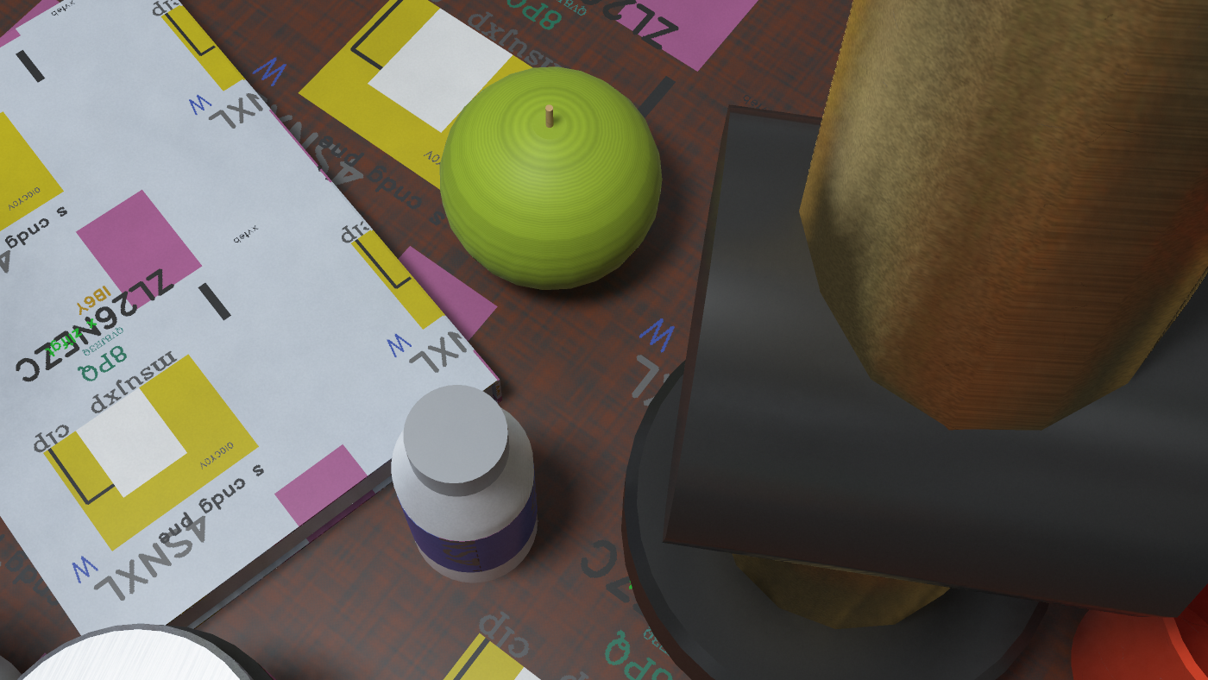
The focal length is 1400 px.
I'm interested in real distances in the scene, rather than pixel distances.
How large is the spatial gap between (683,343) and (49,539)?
0.747ft

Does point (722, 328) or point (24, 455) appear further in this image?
point (24, 455)

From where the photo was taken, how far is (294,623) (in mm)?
471

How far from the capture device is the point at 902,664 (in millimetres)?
435

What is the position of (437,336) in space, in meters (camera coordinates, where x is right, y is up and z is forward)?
(-0.059, 0.001, 0.490)

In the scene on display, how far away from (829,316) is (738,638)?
17.5cm

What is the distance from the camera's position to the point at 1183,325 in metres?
0.291

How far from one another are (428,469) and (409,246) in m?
0.151

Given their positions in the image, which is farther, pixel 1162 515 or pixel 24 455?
pixel 24 455

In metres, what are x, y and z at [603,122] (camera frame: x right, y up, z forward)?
(0.000, 0.073, 0.470)

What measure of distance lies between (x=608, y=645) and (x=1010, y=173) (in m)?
0.279

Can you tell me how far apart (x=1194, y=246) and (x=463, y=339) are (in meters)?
0.288

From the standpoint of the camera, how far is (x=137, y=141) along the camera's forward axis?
51.8cm

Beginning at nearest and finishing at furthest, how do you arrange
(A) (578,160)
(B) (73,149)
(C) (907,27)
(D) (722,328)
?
(C) (907,27) → (D) (722,328) → (A) (578,160) → (B) (73,149)

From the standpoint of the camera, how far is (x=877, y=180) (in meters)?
0.257

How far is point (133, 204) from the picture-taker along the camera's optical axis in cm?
50.8

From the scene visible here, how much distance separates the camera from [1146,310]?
262mm

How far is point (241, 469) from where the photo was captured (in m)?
0.469

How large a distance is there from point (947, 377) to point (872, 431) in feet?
0.074

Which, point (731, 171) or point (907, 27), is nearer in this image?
point (907, 27)

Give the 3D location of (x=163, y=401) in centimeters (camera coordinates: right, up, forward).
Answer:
(-15.1, -2.1, 47.8)

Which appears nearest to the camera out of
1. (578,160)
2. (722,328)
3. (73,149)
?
(722,328)

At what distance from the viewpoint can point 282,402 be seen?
479 mm
